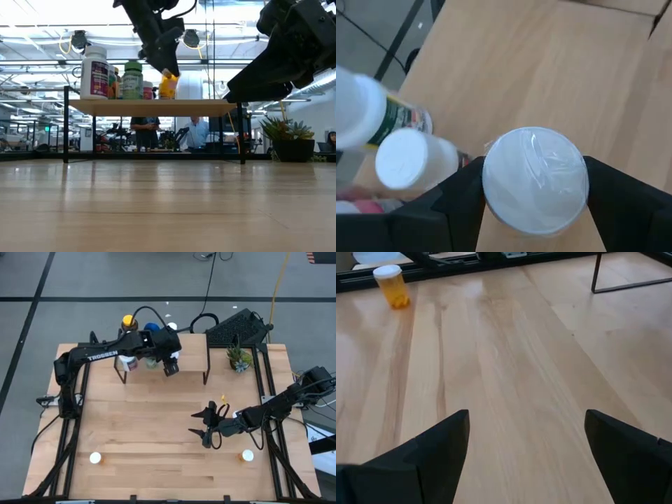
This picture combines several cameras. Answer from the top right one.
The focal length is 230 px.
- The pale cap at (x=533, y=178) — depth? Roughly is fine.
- 9 centimeters.
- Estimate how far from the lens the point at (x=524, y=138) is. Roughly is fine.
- 10 centimeters.
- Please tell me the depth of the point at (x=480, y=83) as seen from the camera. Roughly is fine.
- 20 centimeters.
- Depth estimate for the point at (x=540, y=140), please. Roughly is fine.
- 9 centimeters.
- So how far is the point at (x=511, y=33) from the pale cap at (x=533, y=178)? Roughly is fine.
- 16 centimeters.
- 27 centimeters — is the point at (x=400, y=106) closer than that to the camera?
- Yes.
